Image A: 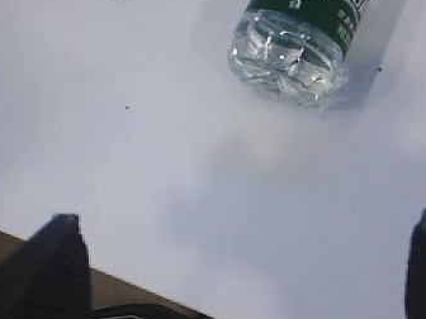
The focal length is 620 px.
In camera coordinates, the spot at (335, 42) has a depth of 12.3 in.
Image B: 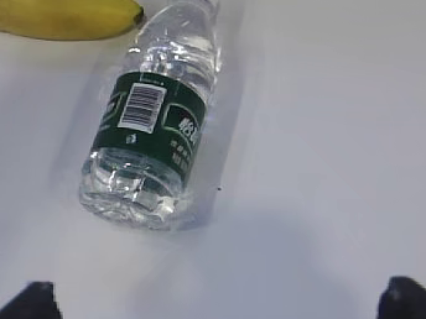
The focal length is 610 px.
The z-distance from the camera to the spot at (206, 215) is 15.1 in.
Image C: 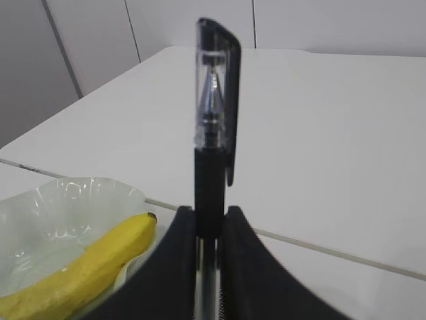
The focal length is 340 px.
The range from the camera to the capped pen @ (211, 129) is 4.0 in.
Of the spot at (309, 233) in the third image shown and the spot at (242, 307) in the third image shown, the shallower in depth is the spot at (242, 307) in the third image shown.
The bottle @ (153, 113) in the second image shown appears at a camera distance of 14.0 in.
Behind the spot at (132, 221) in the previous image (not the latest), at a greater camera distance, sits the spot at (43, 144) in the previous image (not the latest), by 2.2 in.
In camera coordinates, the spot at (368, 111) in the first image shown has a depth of 13.5 in.
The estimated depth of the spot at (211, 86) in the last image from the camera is 3.9 in.
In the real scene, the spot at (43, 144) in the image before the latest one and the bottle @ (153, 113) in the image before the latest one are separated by 4.4 in, point to point.
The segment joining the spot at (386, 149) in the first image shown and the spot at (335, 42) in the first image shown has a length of 2.6 in.
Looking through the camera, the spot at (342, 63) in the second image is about 16.6 in away.
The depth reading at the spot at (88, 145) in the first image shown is 15.1 in.
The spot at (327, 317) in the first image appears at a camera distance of 12.7 in.
